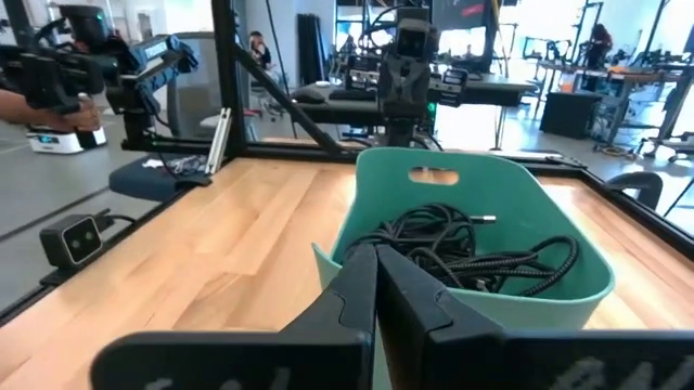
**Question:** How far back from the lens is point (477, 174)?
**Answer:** approximately 0.416 m

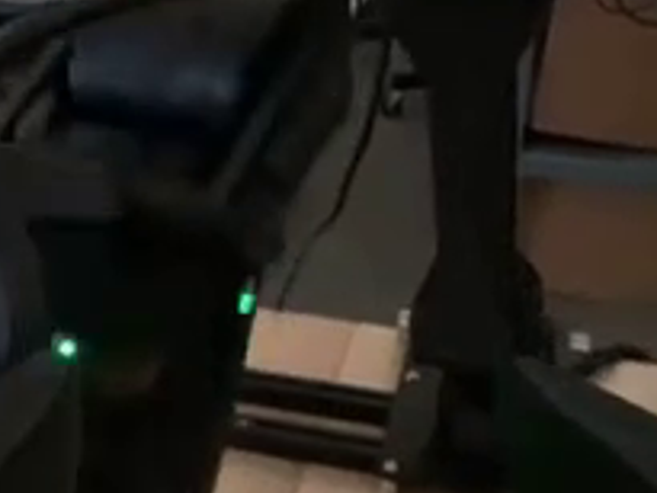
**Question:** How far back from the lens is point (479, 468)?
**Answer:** approximately 0.730 m

